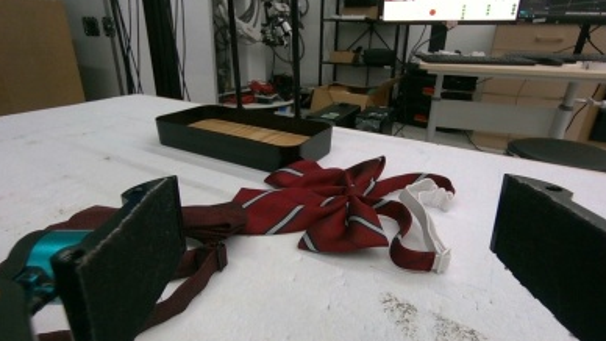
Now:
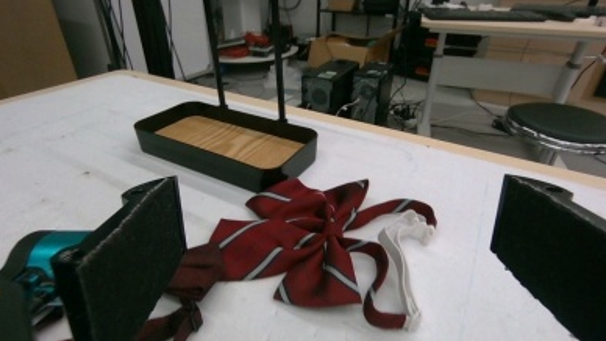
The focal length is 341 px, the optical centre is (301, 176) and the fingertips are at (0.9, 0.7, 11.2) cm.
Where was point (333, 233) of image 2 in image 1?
[354, 194]
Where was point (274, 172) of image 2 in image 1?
[292, 154]
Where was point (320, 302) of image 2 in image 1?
[347, 246]
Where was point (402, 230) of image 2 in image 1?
[422, 195]
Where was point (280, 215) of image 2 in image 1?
[300, 184]
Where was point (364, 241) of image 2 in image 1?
[385, 200]
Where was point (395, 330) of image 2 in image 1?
[424, 273]
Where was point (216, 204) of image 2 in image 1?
[235, 180]
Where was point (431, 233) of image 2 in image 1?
[451, 199]
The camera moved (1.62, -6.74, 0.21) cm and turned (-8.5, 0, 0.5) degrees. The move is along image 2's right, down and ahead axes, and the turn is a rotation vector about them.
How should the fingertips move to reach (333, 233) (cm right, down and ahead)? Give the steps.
Match in image 1: (354, 194)
Lens distortion: small
Without the rotation = (354, 194) rotated by (8.5, 0, -0.5) degrees = (354, 143)
Shift in y = 143 − 233 = -90 px
Pixels from centre = 143 − 176 = -33 px
Depth = (focal length × move down − pixels from centre × move ahead) ÷ shift = (341 × (-6.74) − (-33) × 0.21) ÷ (-90) = (-2298.34 − (-6.93)) ÷ (-90) = -2291.41 ÷ (-90) = 25.5 cm
Right of the camera = (x − centre x) × depth ÷ focal length = (333 − 301) × 25.5 ÷ 341 = 2.4 cm
Down from the camera = (y − centre y) × depth ÷ focal length = (233 − 176) × 25.5 ÷ 341 = 4.3 cm
Offset = (right, down, depth) − fingertips = (2.4, 4.3, 25.5) − (0.9, 0.7, 11.2) = (1.5, 3.6, 14.3) cm
If I closed now, would that point be between the fingertips? no
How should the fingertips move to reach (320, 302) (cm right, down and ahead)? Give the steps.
Match in image 1: (347, 246)
Lens distortion: small
Without the rotation = (347, 246) rotated by (8.5, 0, -0.5) degrees = (347, 194)
Shift in y = 194 − 302 = -108 px
Pixels from centre = 194 − 176 = 18 px
Depth = (focal length × move down − pixels from centre × move ahead) ÷ shift = (341 × (-6.74) − 18 × 0.21) ÷ (-108) = (-2298.34 − 3.78) ÷ (-108) = -2302.12 ÷ (-108) = 21.3 cm
Right of the camera = (x − centre x) × depth ÷ focal length = (320 − 301) × 21.3 ÷ 341 = 1.2 cm
Down from the camera = (y − centre y) × depth ÷ focal length = (302 − 176) × 21.3 ÷ 341 = 7.9 cm
Offset = (right, down, depth) − fingertips = (1.2, 7.9, 21.3) − (0.9, 0.7, 11.2) = (0.3, 7.2, 10.1) cm
If I closed now, would that point be between the fingertips? no
